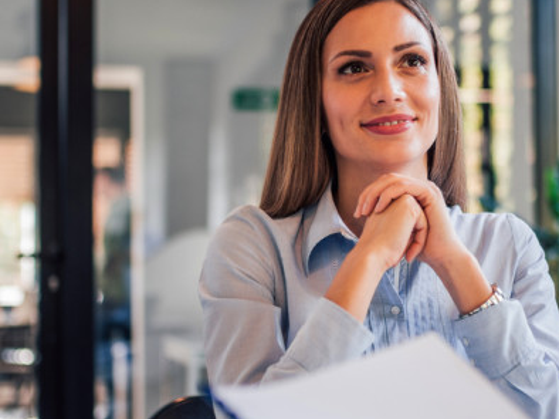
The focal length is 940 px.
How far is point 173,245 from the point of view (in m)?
4.36

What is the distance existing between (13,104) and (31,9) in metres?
0.42

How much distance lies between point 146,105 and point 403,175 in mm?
2739

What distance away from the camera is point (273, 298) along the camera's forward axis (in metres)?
1.71

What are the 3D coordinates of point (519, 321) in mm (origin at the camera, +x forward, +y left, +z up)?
(1513, -393, -183)

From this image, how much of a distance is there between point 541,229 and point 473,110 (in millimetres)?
802

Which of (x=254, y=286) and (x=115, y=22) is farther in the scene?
(x=115, y=22)

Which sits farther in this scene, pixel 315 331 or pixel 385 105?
pixel 385 105

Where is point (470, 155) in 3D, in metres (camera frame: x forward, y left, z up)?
(4.81, -0.98, 0.28)

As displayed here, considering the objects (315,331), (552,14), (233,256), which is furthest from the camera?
(552,14)

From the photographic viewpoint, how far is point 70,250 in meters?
4.13

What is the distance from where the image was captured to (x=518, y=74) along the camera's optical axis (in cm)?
483

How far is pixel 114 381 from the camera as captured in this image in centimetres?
420

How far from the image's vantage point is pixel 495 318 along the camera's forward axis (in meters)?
1.50

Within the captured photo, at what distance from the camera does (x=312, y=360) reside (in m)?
1.41

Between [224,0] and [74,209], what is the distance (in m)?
1.20

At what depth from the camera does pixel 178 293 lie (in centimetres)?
434

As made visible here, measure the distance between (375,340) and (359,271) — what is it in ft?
0.76

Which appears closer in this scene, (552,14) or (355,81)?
(355,81)

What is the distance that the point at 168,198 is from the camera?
4.37 meters

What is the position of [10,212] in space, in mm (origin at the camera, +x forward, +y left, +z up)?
(4156, 1143, -15)

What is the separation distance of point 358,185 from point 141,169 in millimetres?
2581

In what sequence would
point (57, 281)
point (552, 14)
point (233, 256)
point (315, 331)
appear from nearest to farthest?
point (315, 331)
point (233, 256)
point (57, 281)
point (552, 14)
